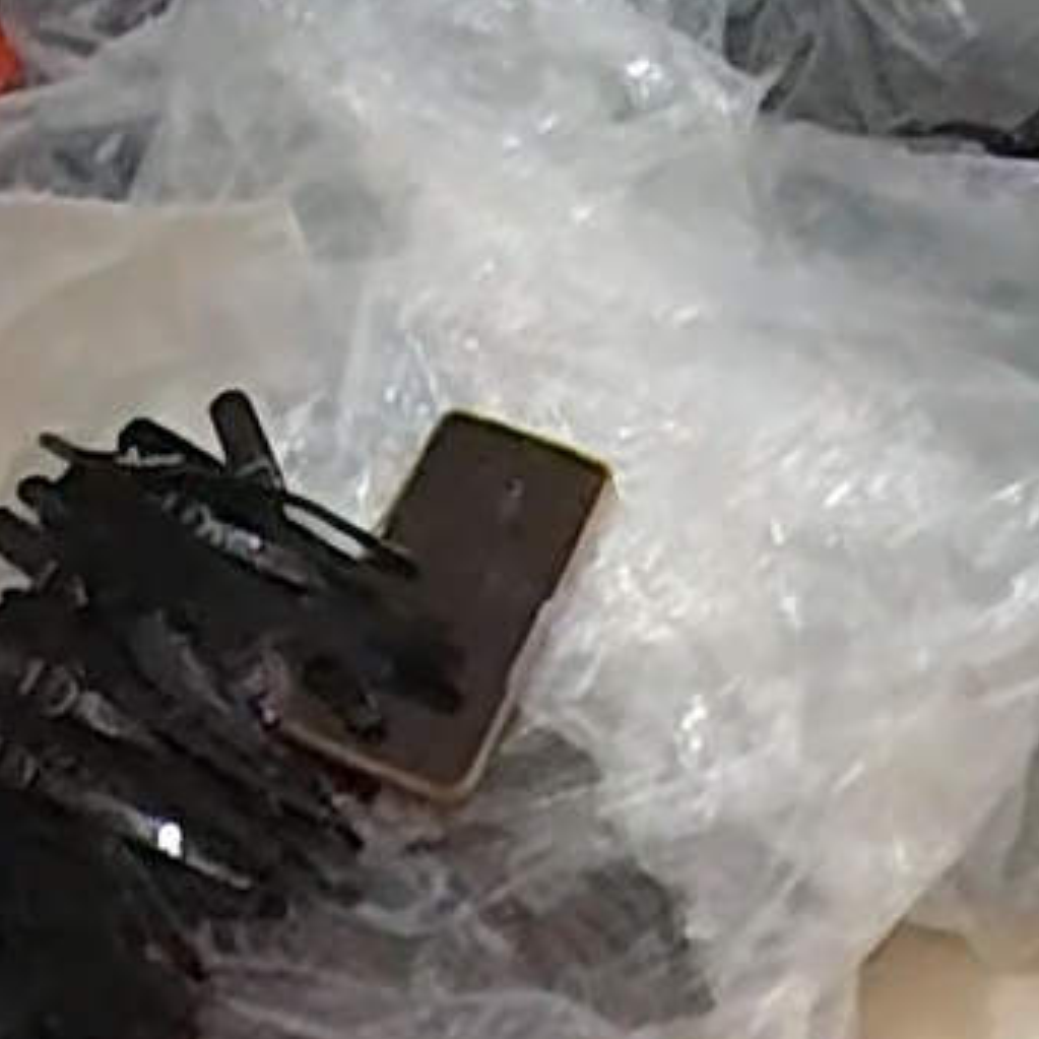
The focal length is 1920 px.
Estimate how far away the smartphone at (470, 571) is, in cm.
73.1
